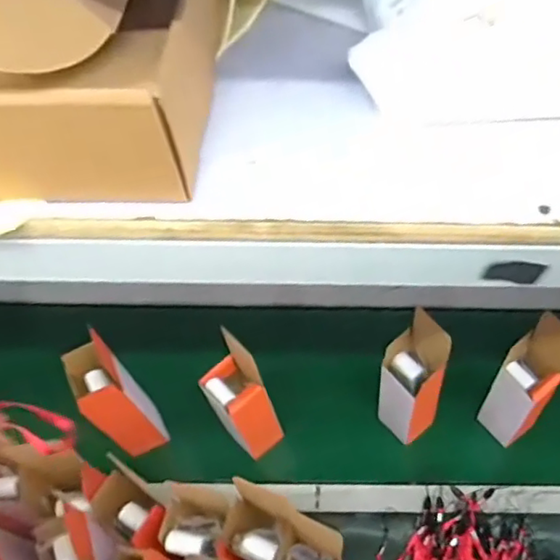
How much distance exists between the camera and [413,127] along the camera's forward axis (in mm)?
394

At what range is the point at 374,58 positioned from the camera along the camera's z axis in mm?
393

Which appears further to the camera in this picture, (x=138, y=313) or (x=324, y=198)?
(x=138, y=313)

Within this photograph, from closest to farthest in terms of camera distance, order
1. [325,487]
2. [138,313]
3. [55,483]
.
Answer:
[55,483] → [325,487] → [138,313]

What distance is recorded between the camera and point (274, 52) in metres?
0.46

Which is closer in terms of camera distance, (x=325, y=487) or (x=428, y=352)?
(x=428, y=352)

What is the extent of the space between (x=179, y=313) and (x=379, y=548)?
51.4cm

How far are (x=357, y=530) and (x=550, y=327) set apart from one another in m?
0.37

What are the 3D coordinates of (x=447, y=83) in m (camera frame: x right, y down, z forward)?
(0.110, -0.121, 0.394)

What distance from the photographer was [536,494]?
0.72 meters

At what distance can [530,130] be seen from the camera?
38.6 cm

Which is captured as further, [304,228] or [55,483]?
[55,483]

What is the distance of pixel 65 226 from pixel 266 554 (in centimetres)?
39.4

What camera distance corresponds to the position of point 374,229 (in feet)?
1.16

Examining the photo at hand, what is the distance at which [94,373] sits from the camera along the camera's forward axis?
75.5 cm

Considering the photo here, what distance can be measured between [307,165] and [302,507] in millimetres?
547

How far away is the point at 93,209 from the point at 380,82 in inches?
7.54

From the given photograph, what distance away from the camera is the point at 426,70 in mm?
393

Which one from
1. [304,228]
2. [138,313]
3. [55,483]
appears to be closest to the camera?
[304,228]

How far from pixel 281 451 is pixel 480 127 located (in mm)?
682

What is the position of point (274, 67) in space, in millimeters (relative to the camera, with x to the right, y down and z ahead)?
(1, -139, 447)

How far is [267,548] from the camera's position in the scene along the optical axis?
0.59 metres

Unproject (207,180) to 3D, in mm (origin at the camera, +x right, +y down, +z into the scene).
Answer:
(-40, -55, 382)
